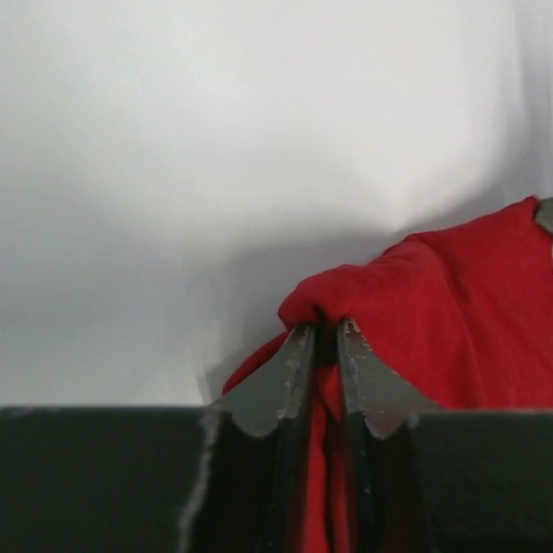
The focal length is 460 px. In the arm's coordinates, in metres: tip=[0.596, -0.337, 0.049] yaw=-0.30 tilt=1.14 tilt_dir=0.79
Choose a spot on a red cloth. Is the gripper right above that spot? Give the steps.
Red cloth: at (455, 306)
Where the gripper would land: (264, 326)
Gap right in the image ≈ 0.108 m
Gap up in the image ≈ 0.006 m
Image right, in the arm's axes = (cos(yaw), sin(yaw)) = (cos(-0.30), sin(-0.30)) = (0.955, -0.296)
Image up, in the arm's axes = (-sin(yaw), cos(yaw)) = (0.296, 0.955)
Move = gap right × image right + gap up × image up = 0.108 × (0.955, -0.296) + 0.006 × (0.296, 0.955) = (0.105, -0.026) m
Goal = tip + move = (0.596, -0.337) + (0.105, -0.026) = (0.701, -0.363) m
Distance to move = √(0.105² + (-0.026)²) = 0.108 m
Lined up (within 0.02 m)? 0.108 ≥ 0.02, so no
